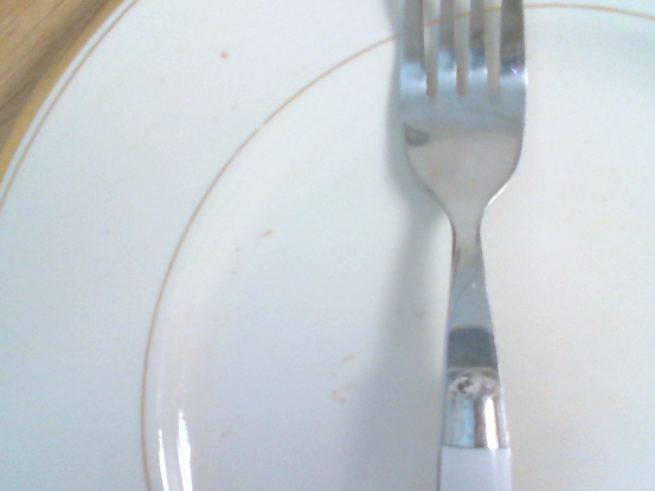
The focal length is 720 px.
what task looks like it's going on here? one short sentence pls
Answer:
it's not certain, but it could be clearing up after a meal, since there are crumbs left behind.
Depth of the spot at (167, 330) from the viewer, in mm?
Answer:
From the viewpoint of this photo, the spot at (167, 330) is 163 millimeters away.
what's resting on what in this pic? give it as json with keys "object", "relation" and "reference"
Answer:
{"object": "fork", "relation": "on", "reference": "plate"}
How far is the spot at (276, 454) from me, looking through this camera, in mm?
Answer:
The scene depth at the spot at (276, 454) is 164 millimeters.
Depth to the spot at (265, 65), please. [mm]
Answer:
The z-distance from the camera to the spot at (265, 65) is 161 millimeters.
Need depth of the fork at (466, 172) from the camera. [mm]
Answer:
In camera coordinates, the fork at (466, 172) has a depth of 158 millimeters.
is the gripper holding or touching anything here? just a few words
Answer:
can't tell, no gripper in view
